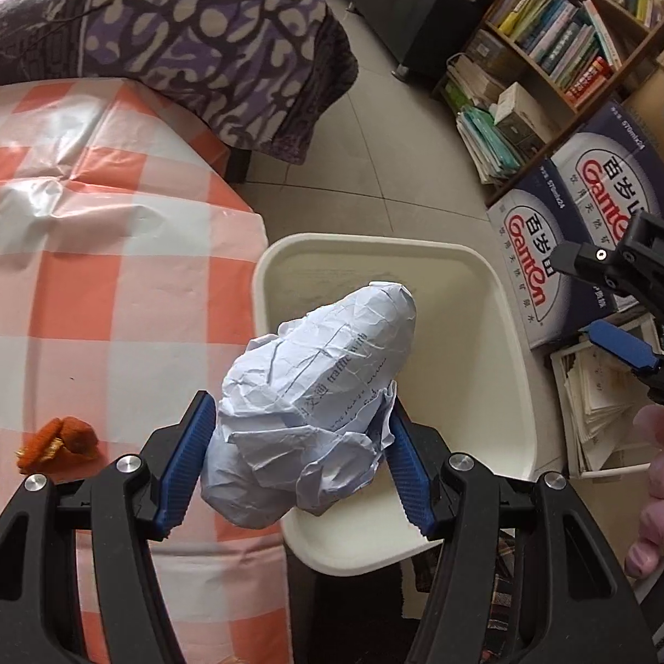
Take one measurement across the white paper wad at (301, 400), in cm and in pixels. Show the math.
Real span ≈ 5.0 cm
Edges: (222, 382), (388, 420)
Span in the image = √((388 - 222)² + (420 - 382)²) = 170 px
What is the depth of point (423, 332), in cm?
37.0
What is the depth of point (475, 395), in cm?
29.2
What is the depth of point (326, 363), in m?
0.093
